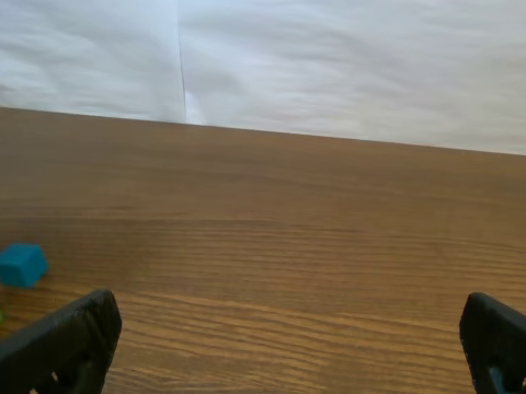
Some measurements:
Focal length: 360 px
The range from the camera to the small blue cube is 300 mm.
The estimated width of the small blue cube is 43 mm.
